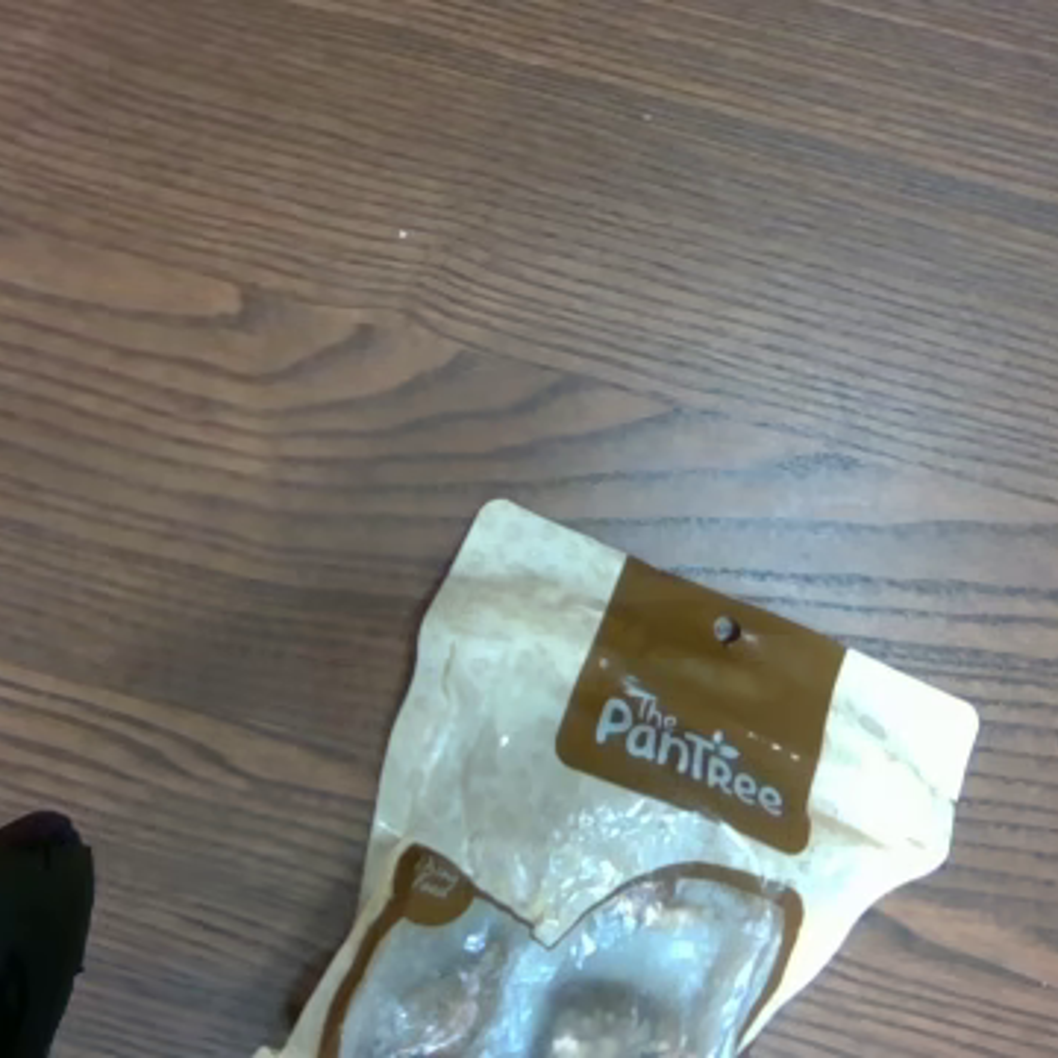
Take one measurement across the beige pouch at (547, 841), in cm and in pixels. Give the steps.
Actual size ≈ 13.4 cm
Edge pixels: (383, 779), (833, 950)
Size in pixels = √((833 - 383)² + (950 - 779)²) = 481 px
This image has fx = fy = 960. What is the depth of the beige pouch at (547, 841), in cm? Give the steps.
Depth = focal length × actual size / size in pixels = 960 × 13.4 / 481 = 26.7 cm
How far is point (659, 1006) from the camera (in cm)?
25.5
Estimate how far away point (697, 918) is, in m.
0.251
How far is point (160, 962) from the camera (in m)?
0.269
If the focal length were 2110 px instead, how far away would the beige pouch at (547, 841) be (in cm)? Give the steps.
Depth = focal length × actual size / size in pixels = 2110 × 13.4 / 481 = 58.8 cm
